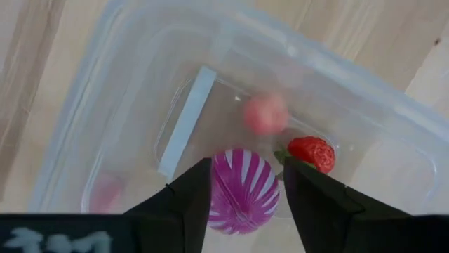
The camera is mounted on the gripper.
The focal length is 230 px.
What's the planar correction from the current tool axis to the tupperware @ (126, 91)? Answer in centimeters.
Left: 7.8cm; up: 2.5cm.
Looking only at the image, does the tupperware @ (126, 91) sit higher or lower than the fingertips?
Higher.
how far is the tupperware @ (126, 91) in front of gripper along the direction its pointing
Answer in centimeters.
5.6cm.
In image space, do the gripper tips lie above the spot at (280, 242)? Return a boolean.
True.
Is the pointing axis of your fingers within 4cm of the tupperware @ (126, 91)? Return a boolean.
False
